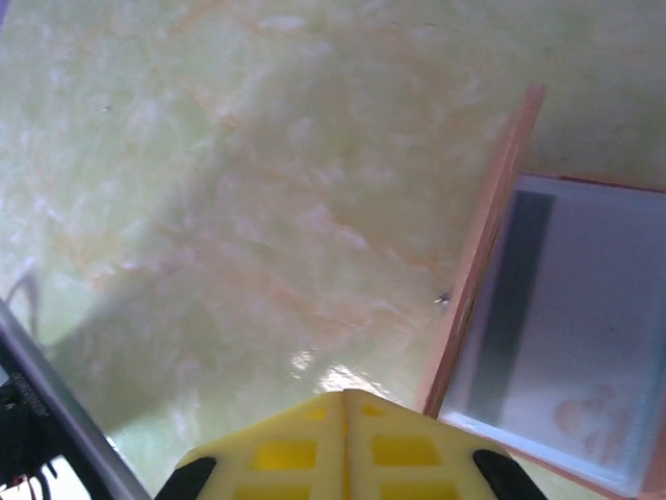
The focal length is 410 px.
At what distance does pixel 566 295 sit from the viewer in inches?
5.54

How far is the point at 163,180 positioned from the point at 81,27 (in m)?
0.158

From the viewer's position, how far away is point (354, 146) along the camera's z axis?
0.191 meters

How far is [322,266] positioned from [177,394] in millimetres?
119

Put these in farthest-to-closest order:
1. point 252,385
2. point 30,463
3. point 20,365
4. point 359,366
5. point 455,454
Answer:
point 20,365 > point 30,463 > point 252,385 > point 359,366 > point 455,454

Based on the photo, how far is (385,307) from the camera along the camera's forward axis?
179mm

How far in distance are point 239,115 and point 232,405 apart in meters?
0.157

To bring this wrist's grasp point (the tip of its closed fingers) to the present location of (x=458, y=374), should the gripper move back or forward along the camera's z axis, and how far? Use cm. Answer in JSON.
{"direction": "forward", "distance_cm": 6.4}

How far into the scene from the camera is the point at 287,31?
21.3cm

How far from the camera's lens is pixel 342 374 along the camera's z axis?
186 mm

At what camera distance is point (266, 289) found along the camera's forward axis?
0.682 ft

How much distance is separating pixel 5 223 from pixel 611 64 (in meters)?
0.418

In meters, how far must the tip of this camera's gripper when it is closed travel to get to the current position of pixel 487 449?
0.037

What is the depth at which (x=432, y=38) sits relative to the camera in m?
0.178

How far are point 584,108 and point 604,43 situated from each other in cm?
2.5

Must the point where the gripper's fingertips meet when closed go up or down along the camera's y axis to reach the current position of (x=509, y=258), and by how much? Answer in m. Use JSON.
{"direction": "up", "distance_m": 0.033}

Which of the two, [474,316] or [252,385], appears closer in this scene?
[474,316]

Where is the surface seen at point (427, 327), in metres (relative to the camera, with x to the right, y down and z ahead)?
(0.038, 0.032, 0.170)

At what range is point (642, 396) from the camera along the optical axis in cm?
12.9

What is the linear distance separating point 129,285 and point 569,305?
0.242 metres

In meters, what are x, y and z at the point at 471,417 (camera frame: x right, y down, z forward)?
(0.052, 0.063, 0.153)

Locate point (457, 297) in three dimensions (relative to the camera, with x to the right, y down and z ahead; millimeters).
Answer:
(49, 19, 163)

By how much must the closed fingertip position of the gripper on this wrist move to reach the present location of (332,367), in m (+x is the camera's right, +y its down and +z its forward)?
(-0.003, 0.018, 0.096)

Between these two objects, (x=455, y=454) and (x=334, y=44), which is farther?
(x=334, y=44)

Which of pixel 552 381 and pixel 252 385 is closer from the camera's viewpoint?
pixel 552 381

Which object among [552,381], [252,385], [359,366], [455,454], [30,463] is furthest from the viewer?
[30,463]

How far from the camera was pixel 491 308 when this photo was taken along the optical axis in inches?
6.03
